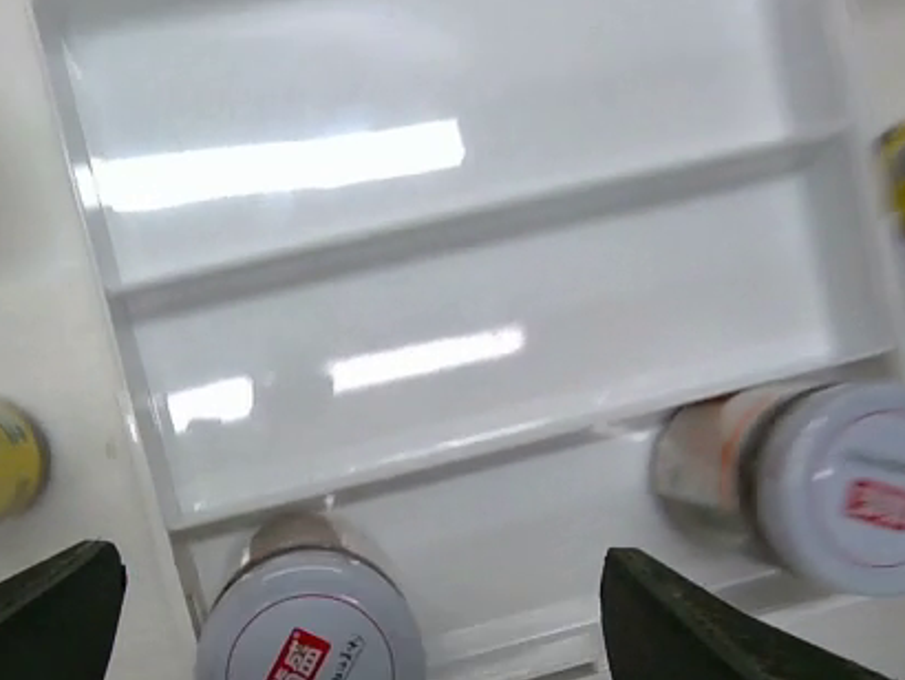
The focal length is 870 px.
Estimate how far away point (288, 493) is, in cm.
31.6
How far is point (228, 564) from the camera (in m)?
0.318
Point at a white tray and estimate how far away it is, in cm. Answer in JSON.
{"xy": [444, 204], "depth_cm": 31.8}
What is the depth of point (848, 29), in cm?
33.8
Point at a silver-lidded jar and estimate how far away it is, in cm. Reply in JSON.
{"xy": [307, 641], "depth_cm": 22.7}
